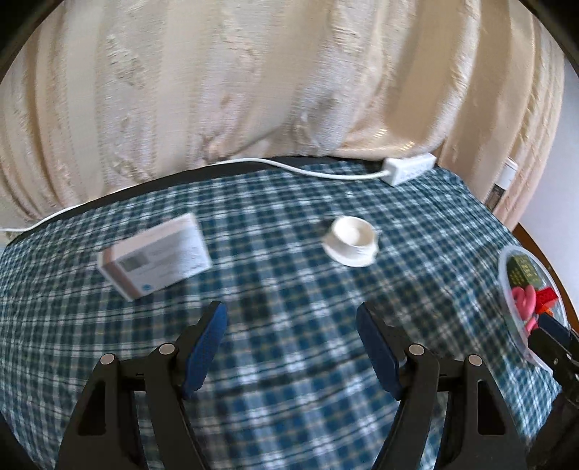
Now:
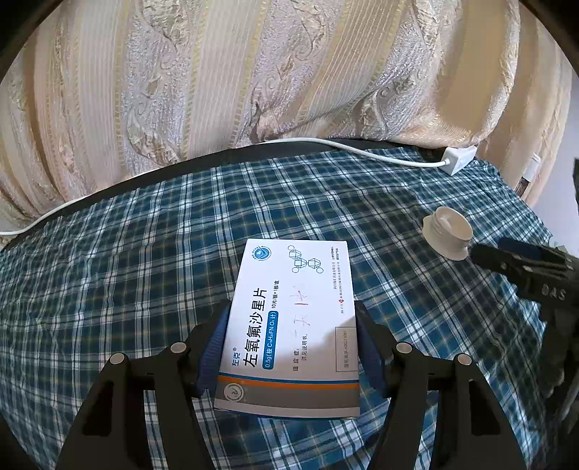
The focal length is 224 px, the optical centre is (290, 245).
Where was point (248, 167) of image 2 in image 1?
[195, 186]
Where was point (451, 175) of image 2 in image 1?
[393, 186]
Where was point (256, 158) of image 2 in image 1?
[204, 178]
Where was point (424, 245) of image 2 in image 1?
[320, 252]
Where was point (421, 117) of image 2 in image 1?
[364, 131]
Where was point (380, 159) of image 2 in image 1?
[311, 174]
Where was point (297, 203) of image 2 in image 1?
[219, 216]
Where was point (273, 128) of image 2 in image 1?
[220, 152]
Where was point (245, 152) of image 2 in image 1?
[197, 173]
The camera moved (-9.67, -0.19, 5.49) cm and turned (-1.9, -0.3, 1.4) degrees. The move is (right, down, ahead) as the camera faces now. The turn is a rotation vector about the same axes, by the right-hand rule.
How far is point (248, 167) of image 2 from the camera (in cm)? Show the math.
Match in image 1: (195, 186)
Lens distortion: too large to triangulate
Depth ≈ 26.3 cm
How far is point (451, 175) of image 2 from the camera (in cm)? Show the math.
Match in image 1: (393, 186)
Lens distortion: too large to triangulate
Depth ≈ 30.0 cm
